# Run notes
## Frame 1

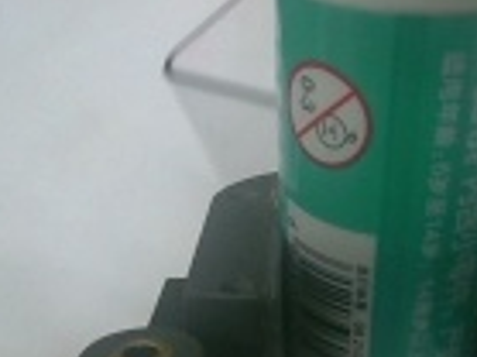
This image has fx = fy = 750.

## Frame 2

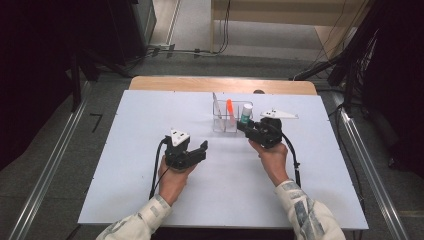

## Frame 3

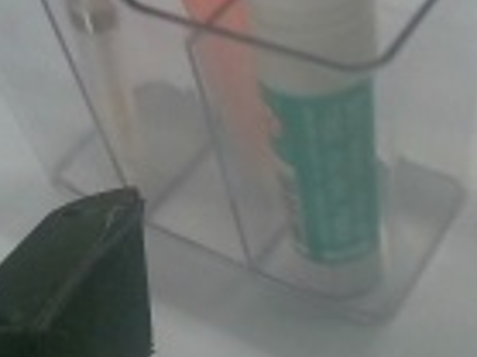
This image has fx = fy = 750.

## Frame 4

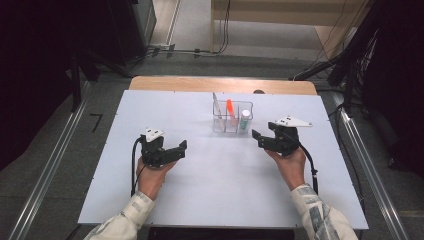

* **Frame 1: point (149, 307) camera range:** 266 mm
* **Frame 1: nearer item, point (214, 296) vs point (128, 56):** Point (214, 296)
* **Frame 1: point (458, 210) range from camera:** 70 mm
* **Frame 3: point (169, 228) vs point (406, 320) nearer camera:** Point (406, 320)
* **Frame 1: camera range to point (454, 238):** 71 mm
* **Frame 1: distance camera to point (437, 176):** 68 mm
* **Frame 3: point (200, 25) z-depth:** 150 mm
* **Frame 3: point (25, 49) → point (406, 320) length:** 121 mm
